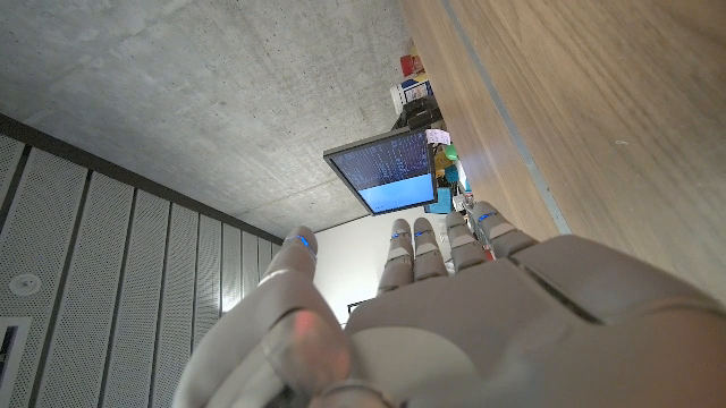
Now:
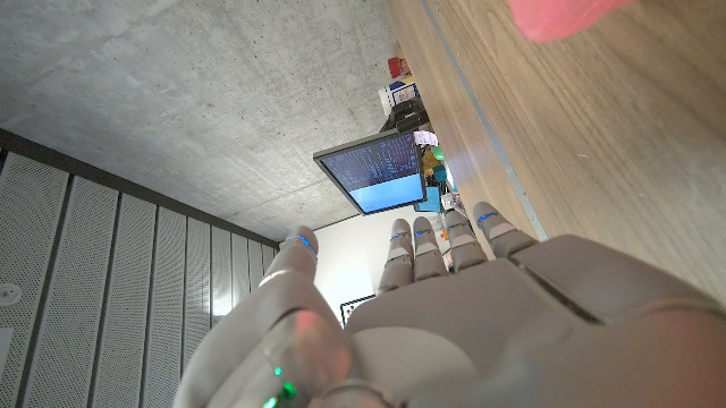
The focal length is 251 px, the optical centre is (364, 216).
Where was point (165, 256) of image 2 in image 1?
[177, 252]
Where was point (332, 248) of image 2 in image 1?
[341, 248]
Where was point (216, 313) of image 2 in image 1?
[225, 310]
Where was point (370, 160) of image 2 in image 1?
[380, 159]
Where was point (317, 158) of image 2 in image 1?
[327, 155]
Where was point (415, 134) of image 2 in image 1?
[427, 132]
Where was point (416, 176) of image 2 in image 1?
[428, 176]
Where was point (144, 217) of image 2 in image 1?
[158, 213]
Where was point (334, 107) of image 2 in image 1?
[345, 106]
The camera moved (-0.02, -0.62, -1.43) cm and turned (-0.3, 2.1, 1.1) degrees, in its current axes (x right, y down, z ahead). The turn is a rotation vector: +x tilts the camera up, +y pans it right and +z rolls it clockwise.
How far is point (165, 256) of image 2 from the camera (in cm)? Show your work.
Match in image 1: (177, 252)
Lens distortion: small
With the camera's turn undone = (177, 252) rotated by (0.3, -2.1, -1.1) degrees = (163, 255)
Parallax in x = 163 - 165 = -2 px, too small to triangulate
Depth by eye ≈ 151.6 cm
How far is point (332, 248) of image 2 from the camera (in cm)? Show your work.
Match in image 1: (341, 248)
Lens distortion: small
With the camera's turn undone = (341, 248) rotated by (0.3, -2.1, -1.1) degrees = (332, 247)
Parallax in y = 247 - 248 = -1 px, too small to triangulate
Depth by eye ≈ 252.2 cm
